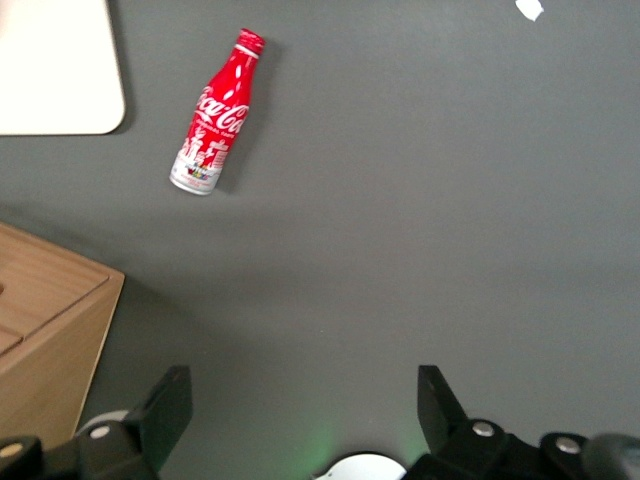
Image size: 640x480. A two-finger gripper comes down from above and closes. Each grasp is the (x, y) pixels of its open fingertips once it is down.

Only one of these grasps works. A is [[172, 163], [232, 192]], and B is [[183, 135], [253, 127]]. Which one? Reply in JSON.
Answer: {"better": "B", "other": "off_balance"}

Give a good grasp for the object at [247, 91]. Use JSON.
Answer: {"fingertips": [[194, 99], [251, 129]]}

